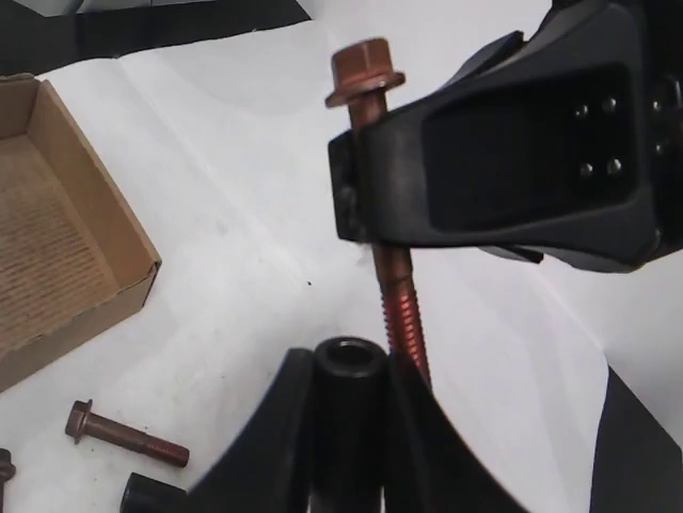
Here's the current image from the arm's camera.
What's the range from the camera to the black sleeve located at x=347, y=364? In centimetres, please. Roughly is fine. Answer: It's about 10 cm away.
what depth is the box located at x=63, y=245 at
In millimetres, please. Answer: It's about 310 mm away.
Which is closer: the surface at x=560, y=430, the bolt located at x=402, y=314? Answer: The closer one is the bolt located at x=402, y=314.
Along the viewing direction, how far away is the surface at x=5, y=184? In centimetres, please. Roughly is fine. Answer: That's 32 cm.
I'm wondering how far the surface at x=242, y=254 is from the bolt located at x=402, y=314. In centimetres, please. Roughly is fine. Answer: About 27 cm, straight-line.
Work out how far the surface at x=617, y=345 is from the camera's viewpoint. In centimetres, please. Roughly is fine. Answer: It's roughly 53 cm from the lens.
